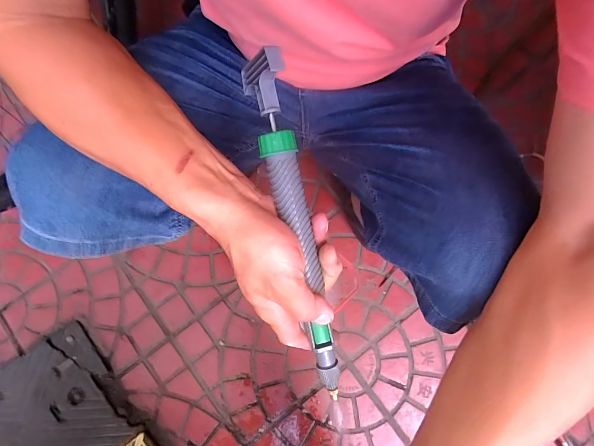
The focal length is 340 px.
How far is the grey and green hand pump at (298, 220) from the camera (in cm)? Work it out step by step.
Opposite edges: (265, 45), (329, 394)
Physical span: about 30.4 cm
Apparent span = sqrt((329 - 265)^2 + (394 - 45)^2) = 355 px
Distance = focal length * physical span / apparent span = 340 * 30.4 / 355 = 29.1 cm
